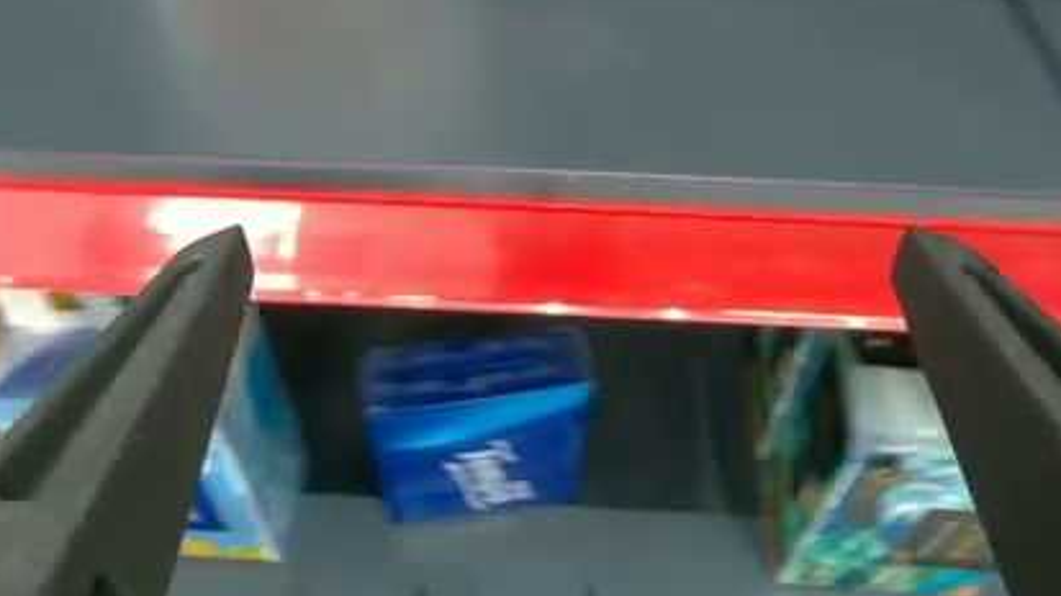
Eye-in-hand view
Input: Test: the blue pack at pixel (473, 402) width greater than 3 inches? Yes or no?
Output: yes
Input: What's the depth to the blue pack at pixel (473, 402)? Round it. Tell me briefly.
Output: Close to 20 inches.
